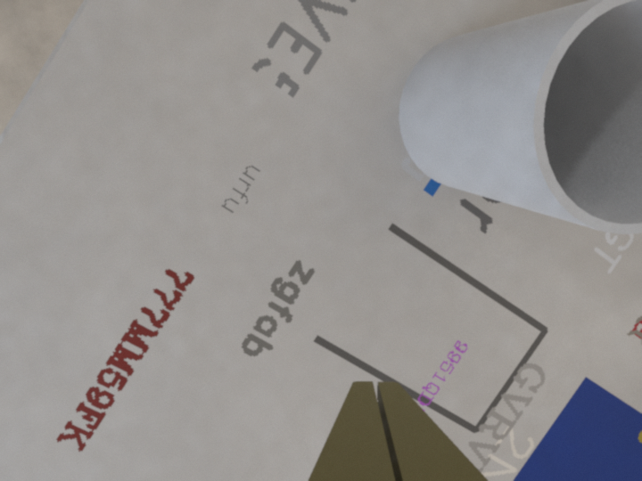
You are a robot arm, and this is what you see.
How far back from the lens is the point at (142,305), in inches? 10.0
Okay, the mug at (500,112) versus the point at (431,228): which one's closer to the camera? mug at (500,112)
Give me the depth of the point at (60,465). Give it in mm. 261
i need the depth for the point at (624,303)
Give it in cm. 30.7
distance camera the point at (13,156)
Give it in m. 0.232
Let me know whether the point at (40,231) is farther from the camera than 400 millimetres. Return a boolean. False
